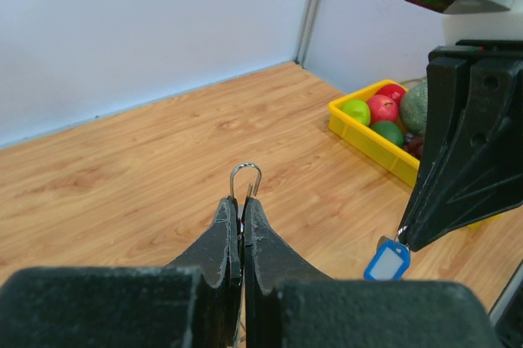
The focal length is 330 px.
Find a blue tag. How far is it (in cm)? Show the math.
Position in the image: (388, 265)
Edges: (375, 256), (403, 273)
Span in the image = √((403 - 375)² + (273 - 256)²) = 33 px
Actual span ≈ 2.2 cm
Distance from the camera = focal length × actual span / span in the image = 330 × 2.2 / 33 = 22.0 cm
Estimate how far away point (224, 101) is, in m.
0.79
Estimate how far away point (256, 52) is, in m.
0.91
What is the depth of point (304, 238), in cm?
53.0
